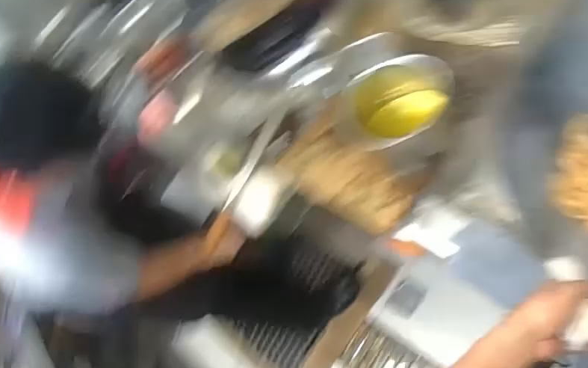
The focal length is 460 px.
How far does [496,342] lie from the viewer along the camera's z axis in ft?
1.275

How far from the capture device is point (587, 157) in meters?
0.549

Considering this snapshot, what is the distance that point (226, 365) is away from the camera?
1.713m

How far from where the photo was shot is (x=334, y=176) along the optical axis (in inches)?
34.70

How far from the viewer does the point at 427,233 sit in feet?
2.418

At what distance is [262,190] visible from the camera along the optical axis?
0.949 metres

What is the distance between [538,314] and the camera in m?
0.384

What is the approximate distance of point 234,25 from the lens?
1122 mm
